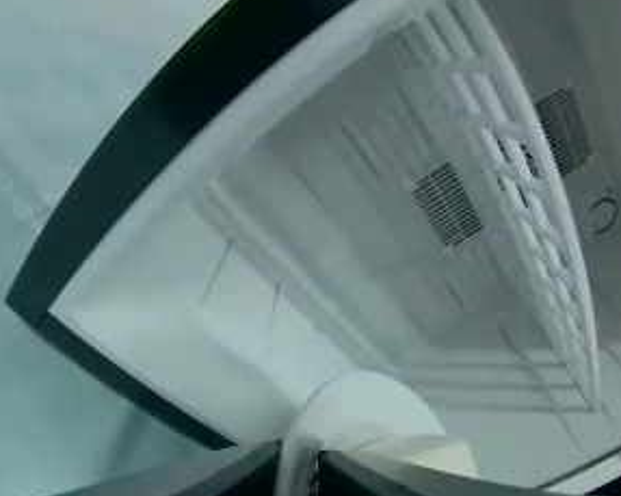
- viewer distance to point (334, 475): 0.086 meters
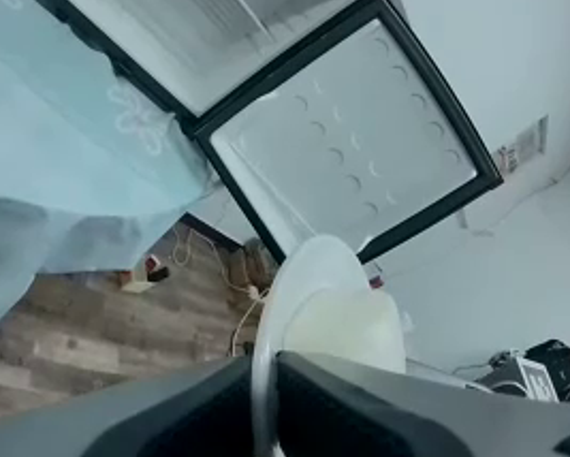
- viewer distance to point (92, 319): 0.981 meters
